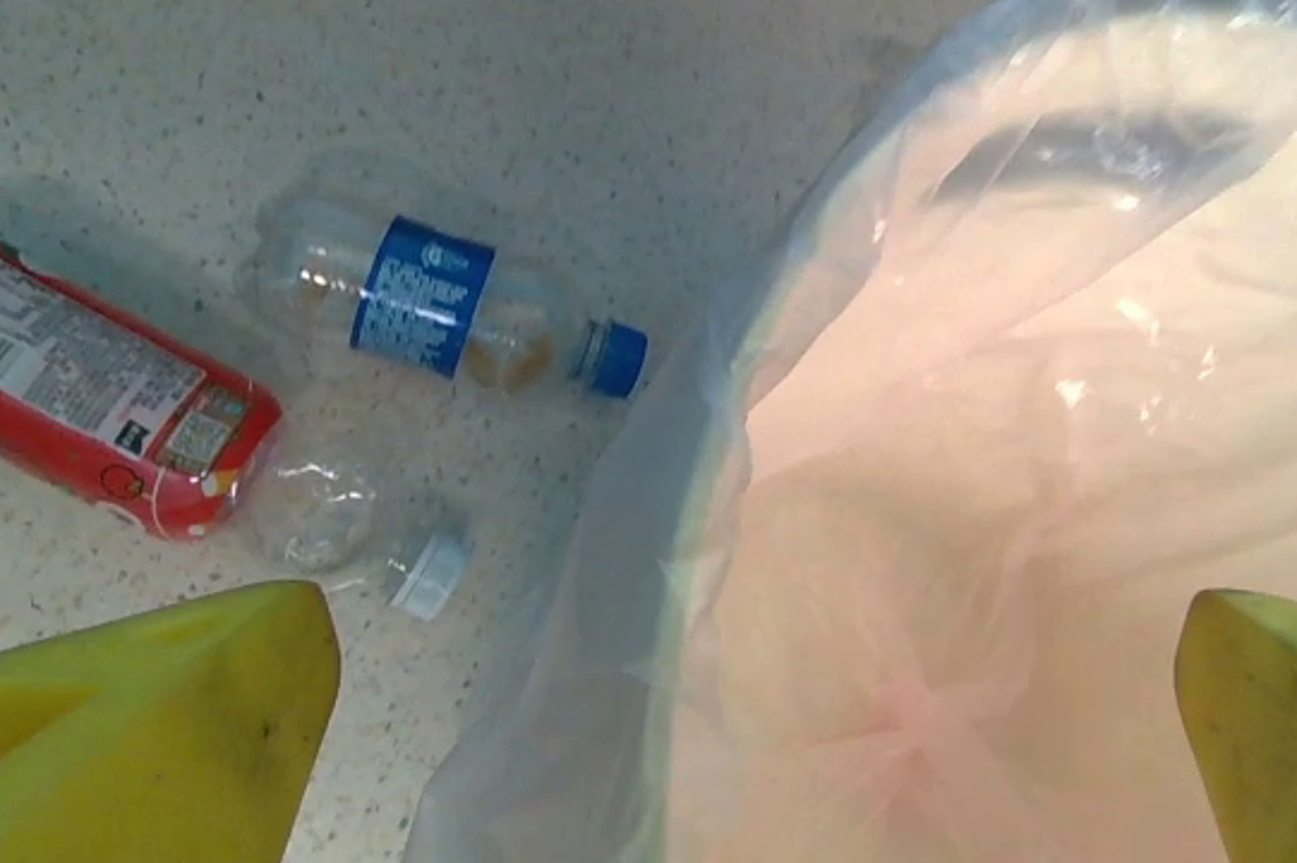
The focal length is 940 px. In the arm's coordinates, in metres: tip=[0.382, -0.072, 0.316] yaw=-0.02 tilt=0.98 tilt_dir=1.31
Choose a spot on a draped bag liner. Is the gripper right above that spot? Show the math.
Draped bag liner: at (967, 521)
Spot straight below the gripper: (494, 722)
Offset right in the picture ≈ 0.180 m
Offset up in the picture ≈ 0.080 m
Picture right, in the arm's axes = (cos(yaw), sin(yaw)) = (cos(-0.02), sin(-0.02)) = (1.000, -0.020)
Picture up, in the arm's axes = (-sin(yaw), cos(yaw)) = (0.020, 1.000)
Move = offset right * picture right + offset up * picture up = 0.180 * (1.000, -0.020) + 0.080 * (0.020, 1.000) = (0.182, 0.076) m
New position = tip + move = (0.382, -0.072) + (0.182, 0.076) = (0.564, 0.004) m
Length of the move = sqrt(0.182^2 + 0.076^2) = 0.197 m
Lined up (within 0.02 m)? 0.197 >= 0.02, so no
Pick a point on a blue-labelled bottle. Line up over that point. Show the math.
Blue-labelled bottle: at (408, 293)
Spot straight below the gripper: (494, 722)
Offset right in the picture ≈ -0.054 m
Offset up in the picture ≈ 0.146 m
Picture right, in the arm's axes = (cos(yaw), sin(yaw)) = (cos(-0.02), sin(-0.02)) = (1.000, -0.020)
Picture up, in the arm's axes = (-sin(yaw), cos(yaw)) = (0.020, 1.000)
Move = offset right * picture right + offset up * picture up = -0.054 * (1.000, -0.020) + 0.146 * (0.020, 1.000) = (-0.051, 0.147) m
New position = tip + move = (0.382, -0.072) + (-0.051, 0.147) = (0.331, 0.075) m
Length of the move = sqrt((-0.051)^2 + 0.147^2) = 0.156 m
Lined up already (within 0.02 m)? 0.156 >= 0.02, so no
